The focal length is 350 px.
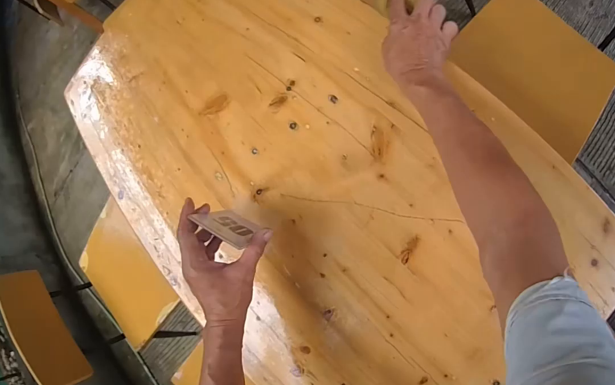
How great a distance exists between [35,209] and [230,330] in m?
2.22

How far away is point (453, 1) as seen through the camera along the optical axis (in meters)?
1.16

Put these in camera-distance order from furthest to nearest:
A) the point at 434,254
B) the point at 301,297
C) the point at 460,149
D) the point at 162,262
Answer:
1. the point at 162,262
2. the point at 301,297
3. the point at 434,254
4. the point at 460,149

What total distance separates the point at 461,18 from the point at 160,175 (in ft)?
4.10

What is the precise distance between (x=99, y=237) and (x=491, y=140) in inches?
45.70

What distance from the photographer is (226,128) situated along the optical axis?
1.891 feet

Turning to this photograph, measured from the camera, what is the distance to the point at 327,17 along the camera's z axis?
541 millimetres

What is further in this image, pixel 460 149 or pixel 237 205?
pixel 237 205

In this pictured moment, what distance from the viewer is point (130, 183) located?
63.0cm

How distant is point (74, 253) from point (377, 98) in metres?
1.99

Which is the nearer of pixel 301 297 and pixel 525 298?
pixel 525 298

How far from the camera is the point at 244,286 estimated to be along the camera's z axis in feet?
1.32

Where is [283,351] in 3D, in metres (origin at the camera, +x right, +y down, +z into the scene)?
(-0.041, 0.252, 0.513)

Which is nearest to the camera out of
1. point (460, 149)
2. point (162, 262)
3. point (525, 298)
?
point (525, 298)

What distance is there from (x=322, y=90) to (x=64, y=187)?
6.522ft

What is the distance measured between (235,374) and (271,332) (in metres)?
0.15

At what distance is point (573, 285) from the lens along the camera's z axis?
209 millimetres

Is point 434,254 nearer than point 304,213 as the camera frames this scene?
Yes

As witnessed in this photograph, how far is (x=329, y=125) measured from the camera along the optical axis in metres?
0.52

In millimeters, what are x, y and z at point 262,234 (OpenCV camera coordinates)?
(-55, 52, 426)

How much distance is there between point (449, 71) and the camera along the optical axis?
0.48 m

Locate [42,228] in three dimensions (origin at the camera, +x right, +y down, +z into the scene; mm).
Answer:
(-1667, 258, 1739)

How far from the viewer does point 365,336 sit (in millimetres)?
480
